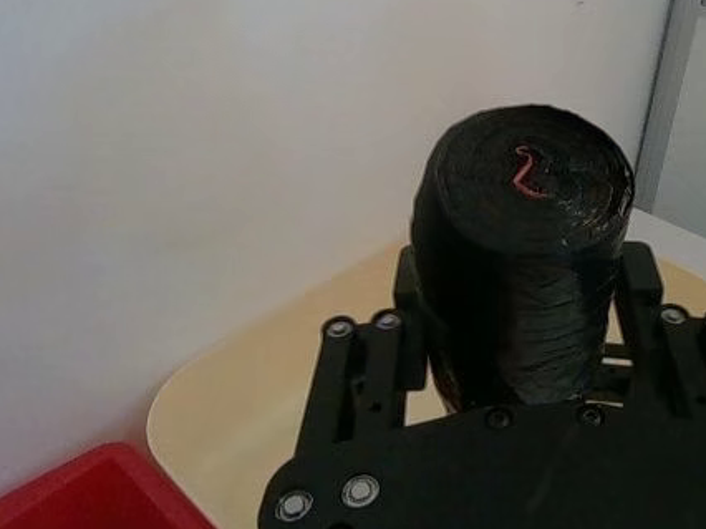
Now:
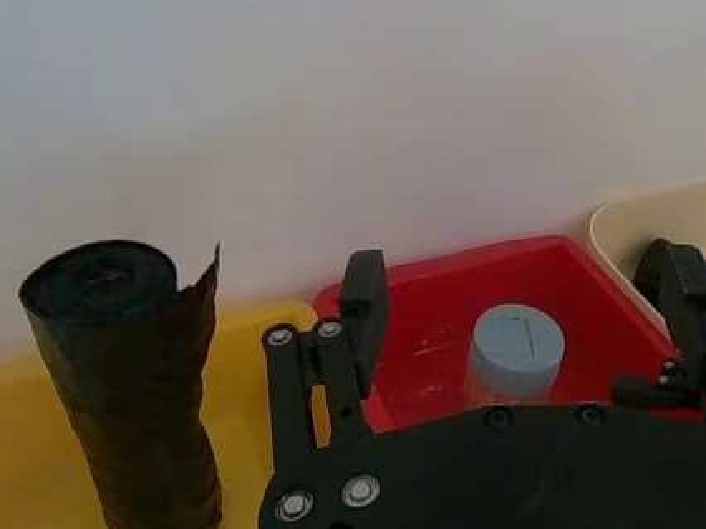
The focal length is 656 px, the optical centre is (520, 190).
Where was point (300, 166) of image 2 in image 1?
out of view
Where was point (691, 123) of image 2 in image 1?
[264, 237]
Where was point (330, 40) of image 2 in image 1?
out of view
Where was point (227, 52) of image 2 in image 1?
out of view
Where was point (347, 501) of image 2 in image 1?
on the gripper
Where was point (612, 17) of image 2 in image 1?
[48, 174]
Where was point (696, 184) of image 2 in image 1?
[305, 295]
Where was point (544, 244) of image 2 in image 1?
[82, 467]
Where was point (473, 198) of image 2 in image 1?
out of view
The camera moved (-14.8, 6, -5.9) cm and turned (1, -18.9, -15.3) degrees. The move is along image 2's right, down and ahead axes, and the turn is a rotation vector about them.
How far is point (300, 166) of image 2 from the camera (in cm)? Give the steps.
In image 1: out of view, so can't triangulate
Depth ≈ 33.6 cm
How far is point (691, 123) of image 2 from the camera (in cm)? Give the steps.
In image 1: (264, 237)
Lens distortion: small
Corrected for the turn = (264, 237) rotated by (-1, 18.9, 15.3) degrees = (485, 208)
Disparity in x = 485 − 691 = -206 px
Pixels from centre = 485 − 520 = -35 px
Depth = (focal length × move right − pixels from centre × move ahead) ÷ disparity = (656 × (-14.8) − (-35) × (-5.9)) ÷ (-206) = (-9708.8 − 206.5) ÷ (-206) = -9915.3 ÷ (-206) = 48.1 cm
